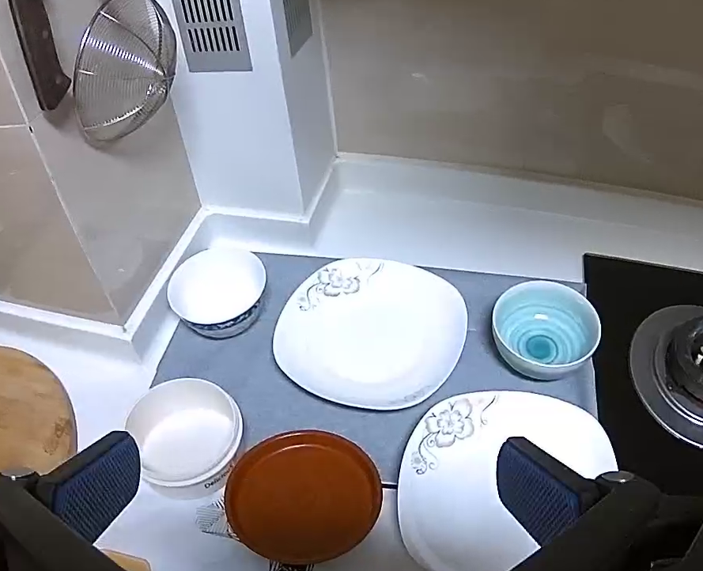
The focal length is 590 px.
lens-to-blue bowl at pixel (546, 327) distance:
0.66 metres
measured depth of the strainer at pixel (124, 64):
0.50 metres
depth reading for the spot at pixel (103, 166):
0.56 metres
